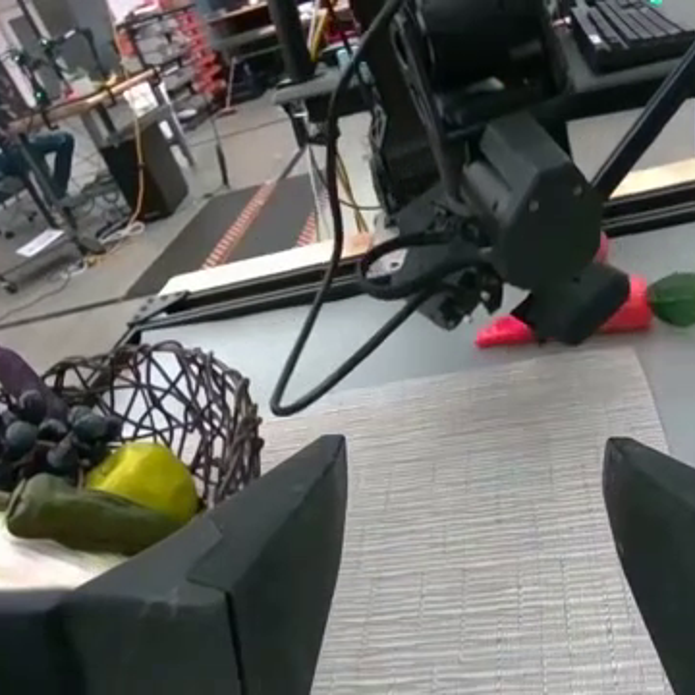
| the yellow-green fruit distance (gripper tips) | 13.7 in |
